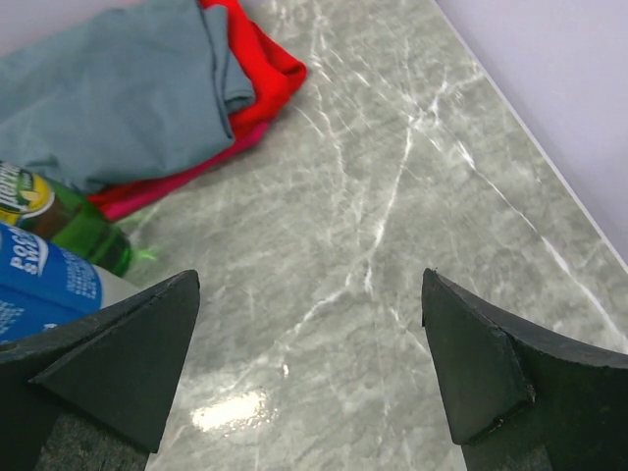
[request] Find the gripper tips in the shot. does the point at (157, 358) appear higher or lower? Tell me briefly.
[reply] The point at (157, 358) is lower in the shot.
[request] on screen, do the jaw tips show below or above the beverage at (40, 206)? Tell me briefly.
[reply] The jaw tips appear below the beverage at (40, 206) in the image.
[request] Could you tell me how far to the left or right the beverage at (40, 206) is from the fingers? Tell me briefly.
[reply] 0.178 m left or so.
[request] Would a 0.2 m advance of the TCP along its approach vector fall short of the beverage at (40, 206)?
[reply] no
